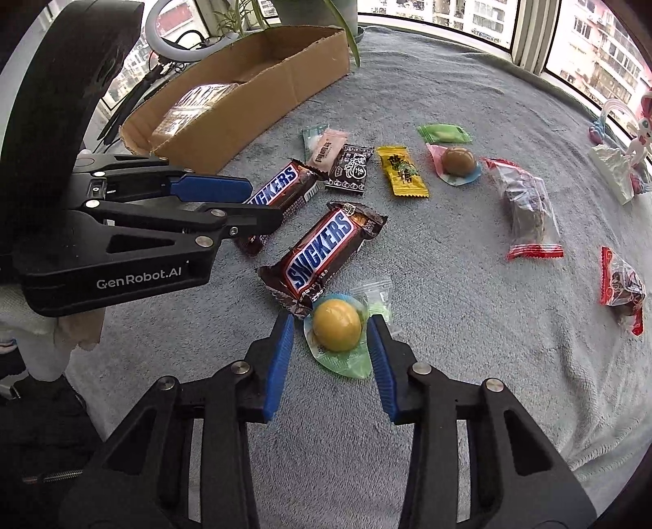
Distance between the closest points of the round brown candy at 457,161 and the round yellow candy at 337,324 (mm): 126
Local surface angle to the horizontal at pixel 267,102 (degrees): 83
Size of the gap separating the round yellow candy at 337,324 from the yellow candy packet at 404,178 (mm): 84
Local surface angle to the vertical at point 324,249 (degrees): 84
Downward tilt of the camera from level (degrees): 67
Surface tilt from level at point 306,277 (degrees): 29
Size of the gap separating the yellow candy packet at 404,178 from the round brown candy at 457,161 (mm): 23
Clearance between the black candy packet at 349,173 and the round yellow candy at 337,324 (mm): 81
